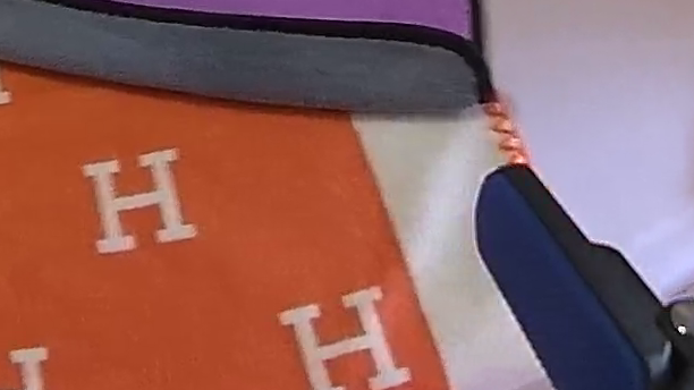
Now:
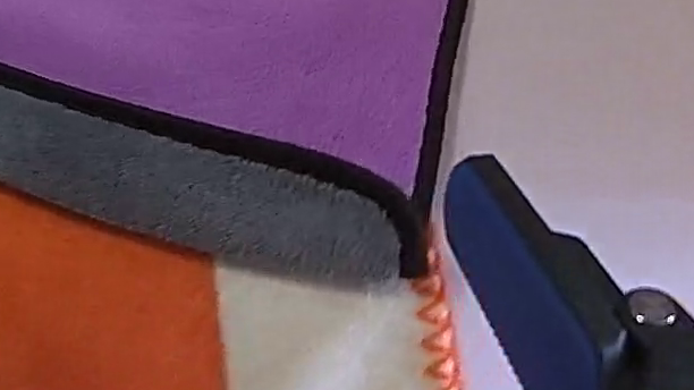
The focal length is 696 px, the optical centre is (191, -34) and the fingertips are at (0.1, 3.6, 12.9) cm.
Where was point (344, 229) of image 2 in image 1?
[437, 74]
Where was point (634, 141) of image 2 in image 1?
[607, 7]
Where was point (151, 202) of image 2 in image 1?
[306, 81]
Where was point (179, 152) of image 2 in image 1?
[319, 43]
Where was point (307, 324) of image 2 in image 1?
[424, 147]
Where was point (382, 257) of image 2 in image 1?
[466, 89]
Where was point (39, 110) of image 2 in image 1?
[212, 34]
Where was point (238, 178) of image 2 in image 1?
[361, 52]
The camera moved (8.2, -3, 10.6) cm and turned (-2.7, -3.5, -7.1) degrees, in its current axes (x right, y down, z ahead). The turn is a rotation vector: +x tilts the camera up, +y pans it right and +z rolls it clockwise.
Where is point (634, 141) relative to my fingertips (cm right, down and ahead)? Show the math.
Same point in image 1: (607, 7)
Lens distortion: too large to triangulate
Depth: about 21.9 cm
Right of the camera: about 16.8 cm
Down from the camera: about 6.6 cm
Offset = (right, down, depth) - fingertips = (16.8, 6.6, 21.9) - (0.1, 3.6, 12.9) = (16.7, 3.0, 9.0) cm
Would the fingertips close on that exact spot? no
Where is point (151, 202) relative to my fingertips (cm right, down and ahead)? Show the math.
Same point in image 1: (306, 81)
Lens distortion: small
With the camera's turn undone = (306, 81) rotated by (2.7, 3.5, 7.1) degrees = (336, 65)
Disparity in x = 336 - 151 = 185 px
Pixels from centre = 336 - 191 = 145 px
Depth = (focal length * move right - pixels from centre * move ahead) / disparity = (696 * 8.2 - 145 * 10.6) / 185 = (5707.2 - 1537) / 185 = 4170.2 / 185 = 22.5 cm
Right of the camera: about -1.3 cm
Down from the camera: about 8.0 cm
Offset = (right, down, depth) - fingertips = (-1.3, 8.0, 22.5) - (0.1, 3.6, 12.9) = (-1.4, 4.4, 9.6) cm
Would the fingertips close on that exact spot? no
